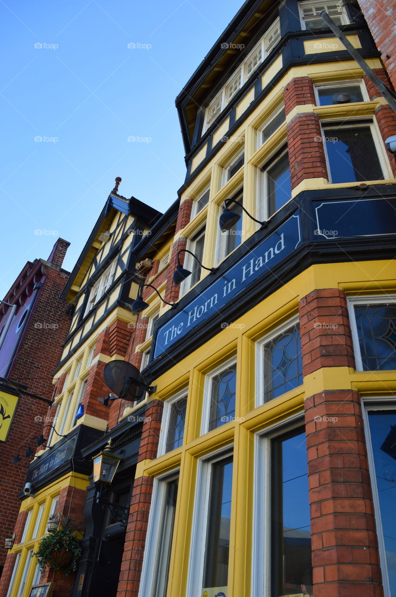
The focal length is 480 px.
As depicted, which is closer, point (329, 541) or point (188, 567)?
point (329, 541)

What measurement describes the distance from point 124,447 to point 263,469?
4.63 m

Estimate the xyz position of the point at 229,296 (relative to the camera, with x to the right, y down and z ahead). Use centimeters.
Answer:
(43, -3, 638)

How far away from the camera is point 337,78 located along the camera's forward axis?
24.2 ft

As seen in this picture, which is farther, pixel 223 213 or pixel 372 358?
pixel 223 213

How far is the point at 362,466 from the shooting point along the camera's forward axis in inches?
147

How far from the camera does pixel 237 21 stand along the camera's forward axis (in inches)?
393

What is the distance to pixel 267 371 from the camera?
5461 millimetres

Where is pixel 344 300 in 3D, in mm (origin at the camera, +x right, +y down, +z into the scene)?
(1458, 21, 4754)

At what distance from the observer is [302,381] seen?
4.82 meters

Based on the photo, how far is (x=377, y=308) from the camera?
15.8ft

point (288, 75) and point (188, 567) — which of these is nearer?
point (188, 567)

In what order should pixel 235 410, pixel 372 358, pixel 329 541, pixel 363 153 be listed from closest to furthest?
pixel 329 541 < pixel 372 358 < pixel 235 410 < pixel 363 153

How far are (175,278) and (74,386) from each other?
297 inches

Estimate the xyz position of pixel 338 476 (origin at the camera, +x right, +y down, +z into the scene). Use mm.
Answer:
(1091, 1379, 3697)

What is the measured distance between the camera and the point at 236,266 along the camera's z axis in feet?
21.6

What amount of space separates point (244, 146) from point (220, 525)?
601cm

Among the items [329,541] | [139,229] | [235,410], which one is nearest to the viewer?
[329,541]

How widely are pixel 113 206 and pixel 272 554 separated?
1450cm

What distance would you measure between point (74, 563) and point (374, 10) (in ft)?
35.1

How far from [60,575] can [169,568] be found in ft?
14.0

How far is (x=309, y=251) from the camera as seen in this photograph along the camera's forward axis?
200 inches

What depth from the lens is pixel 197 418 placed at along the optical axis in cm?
615
